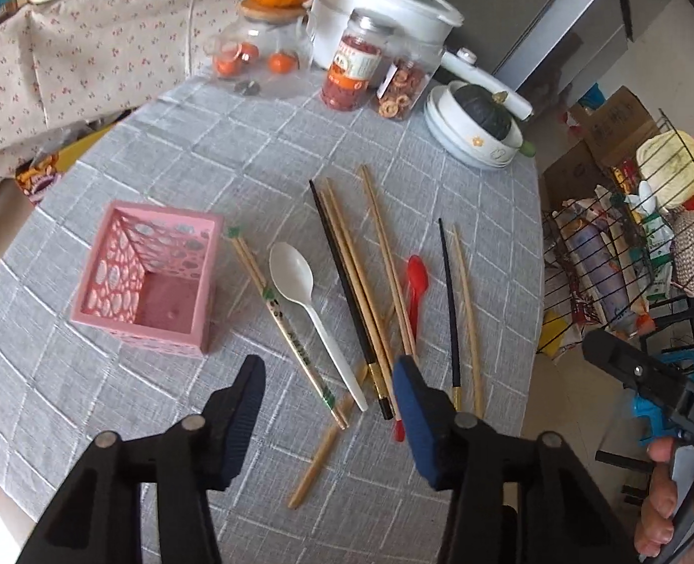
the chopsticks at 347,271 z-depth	28.8 centimeters
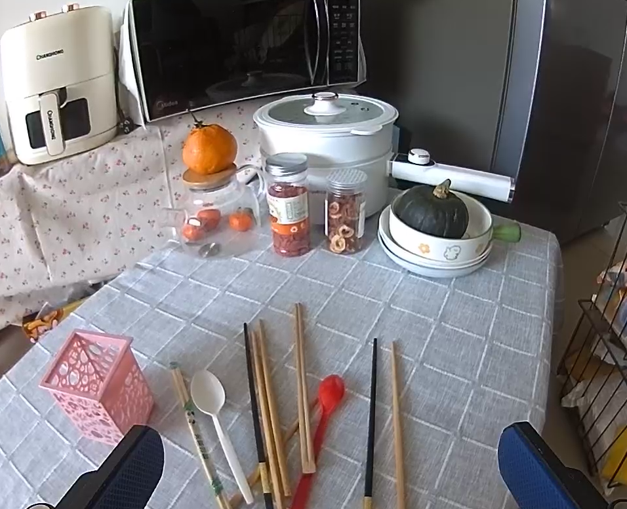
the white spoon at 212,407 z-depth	38.6 centimeters
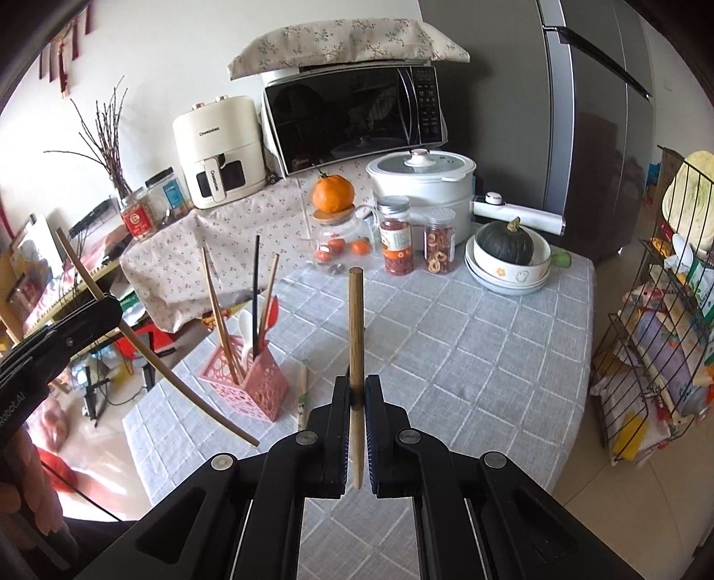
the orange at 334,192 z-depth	46.0 centimeters
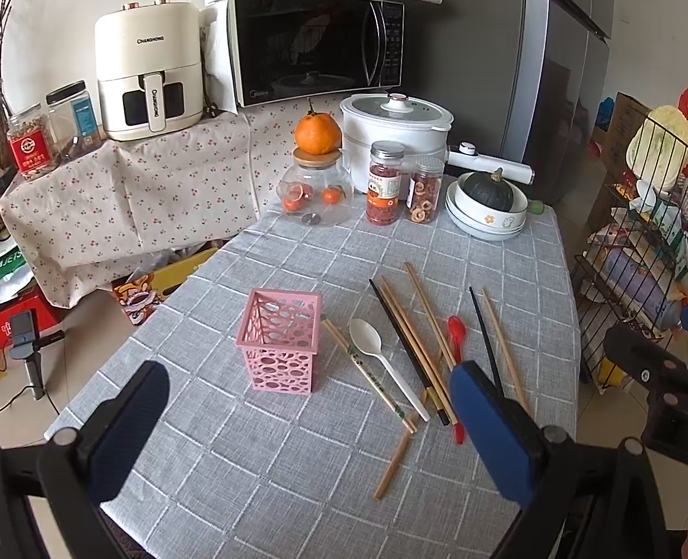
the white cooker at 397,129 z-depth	55.3 centimeters
